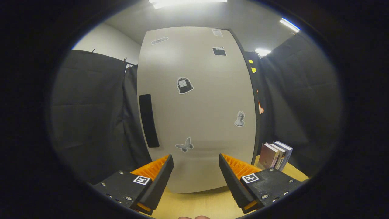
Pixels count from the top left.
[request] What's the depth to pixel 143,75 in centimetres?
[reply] 22.1 centimeters.
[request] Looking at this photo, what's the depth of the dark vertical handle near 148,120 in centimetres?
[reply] 21.9 centimeters.
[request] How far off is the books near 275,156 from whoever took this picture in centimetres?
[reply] 32.9 centimeters.
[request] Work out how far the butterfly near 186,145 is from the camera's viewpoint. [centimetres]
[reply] 23.0 centimeters.
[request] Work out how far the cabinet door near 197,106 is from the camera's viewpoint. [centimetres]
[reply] 22.7 centimeters.
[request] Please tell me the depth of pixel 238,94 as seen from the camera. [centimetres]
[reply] 22.3 centimeters.
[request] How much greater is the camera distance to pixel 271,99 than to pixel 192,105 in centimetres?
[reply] 50.8 centimeters.
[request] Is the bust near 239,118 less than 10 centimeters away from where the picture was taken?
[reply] No.
